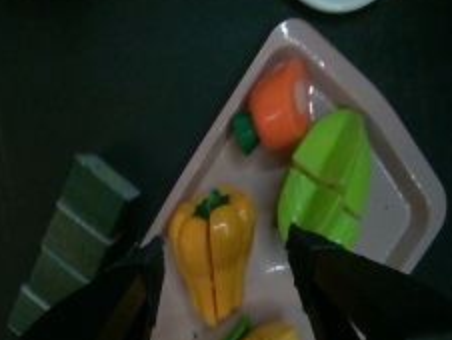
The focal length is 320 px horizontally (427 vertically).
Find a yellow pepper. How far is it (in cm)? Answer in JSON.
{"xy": [211, 235], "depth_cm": 16.8}
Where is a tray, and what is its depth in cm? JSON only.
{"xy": [407, 211], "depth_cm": 21.4}
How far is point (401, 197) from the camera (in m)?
0.21
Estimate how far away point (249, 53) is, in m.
0.20
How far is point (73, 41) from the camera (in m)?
0.20
